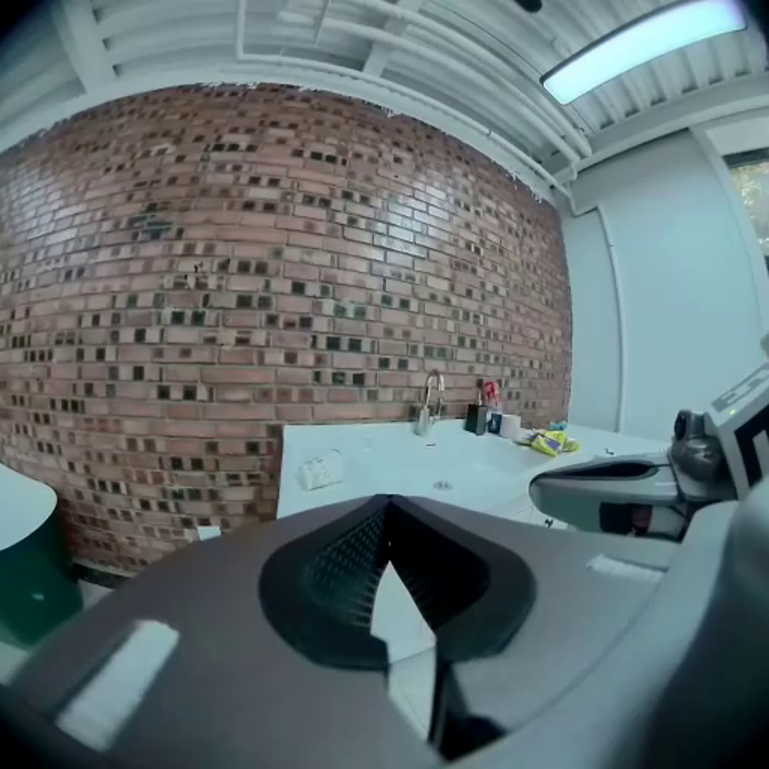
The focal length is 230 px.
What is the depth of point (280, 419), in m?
0.722
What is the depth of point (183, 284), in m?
0.561
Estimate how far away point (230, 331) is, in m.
0.640
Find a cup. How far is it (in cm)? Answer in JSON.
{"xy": [317, 470], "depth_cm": 43.1}
